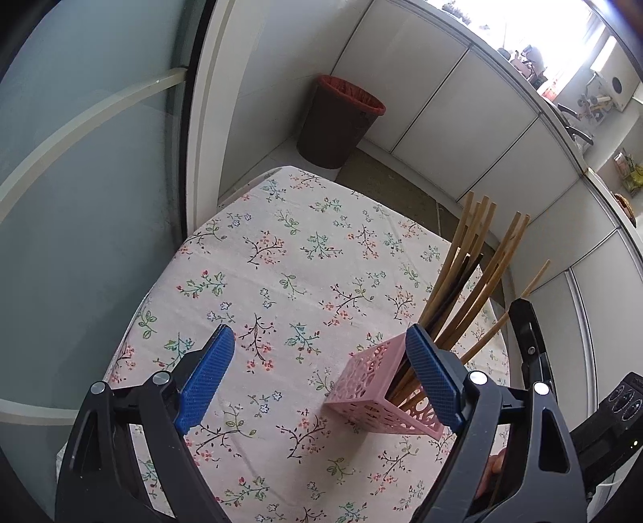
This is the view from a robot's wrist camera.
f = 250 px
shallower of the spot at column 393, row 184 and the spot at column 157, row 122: The spot at column 157, row 122
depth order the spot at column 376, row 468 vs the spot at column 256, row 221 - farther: The spot at column 256, row 221
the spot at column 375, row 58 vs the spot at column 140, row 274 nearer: The spot at column 140, row 274
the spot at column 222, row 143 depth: 24.1 centimeters
